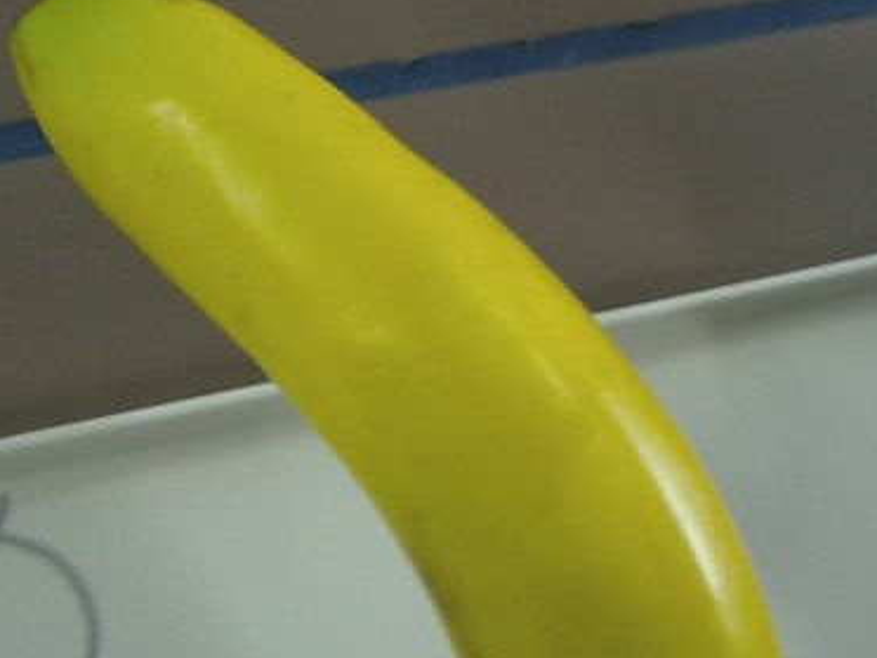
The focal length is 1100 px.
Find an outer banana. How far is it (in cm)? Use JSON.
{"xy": [555, 512], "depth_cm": 13.3}
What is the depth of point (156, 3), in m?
0.171
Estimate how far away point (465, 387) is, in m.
0.136
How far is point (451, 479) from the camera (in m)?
0.136
